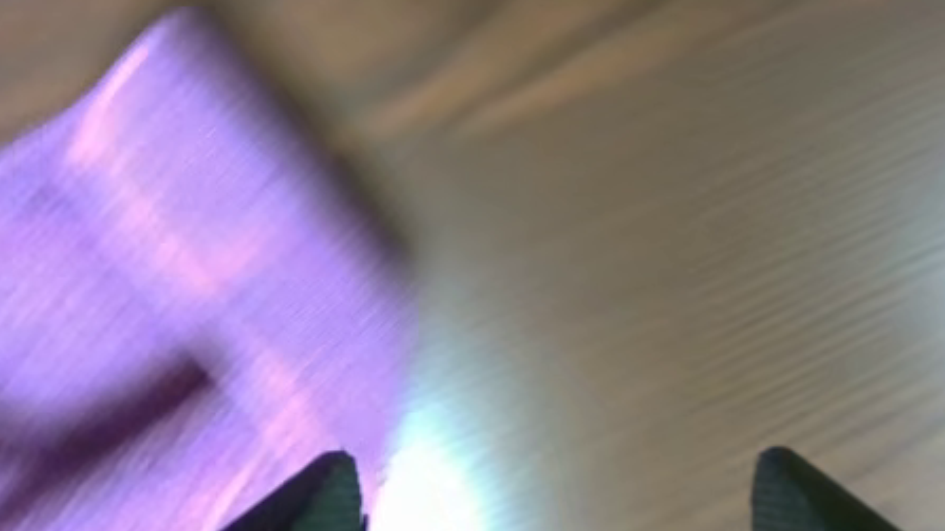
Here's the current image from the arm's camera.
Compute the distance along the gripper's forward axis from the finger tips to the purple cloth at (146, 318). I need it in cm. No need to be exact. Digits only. 9
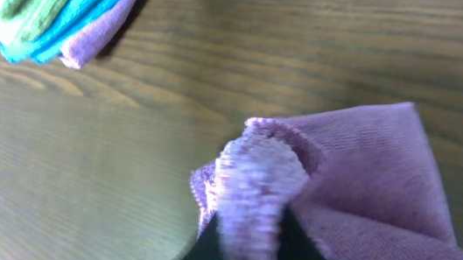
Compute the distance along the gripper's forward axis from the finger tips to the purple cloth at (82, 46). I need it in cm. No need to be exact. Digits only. 17
